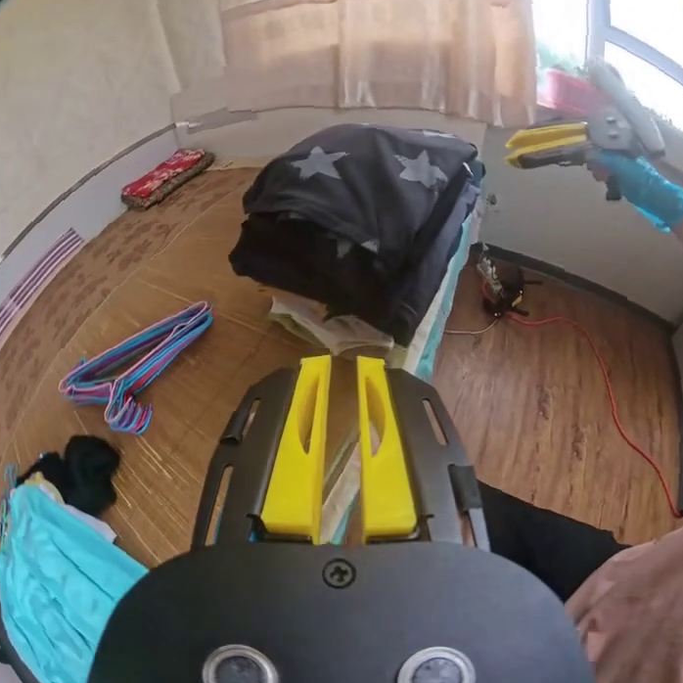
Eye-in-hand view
Input: Under 2 m from the camera, point column 511, row 183?
Output: yes
Input: Depth reading at point column 121, row 256?
Output: 0.979 m
Input: How far away does point column 454, row 193 sit from the point where this was shot?
Output: 0.351 m
Input: Which is further into the scene, point column 124, row 225 or point column 294, row 343?
Output: point column 124, row 225
Input: How far back from the lens is point column 272, row 192?
Output: 0.340 m
Input: Taking depth into account, what's the distance between point column 124, row 225 and point column 294, row 343?
Output: 1.461 m
Input: Find the distance between point column 194, row 387 and the camera.
Output: 0.526 m
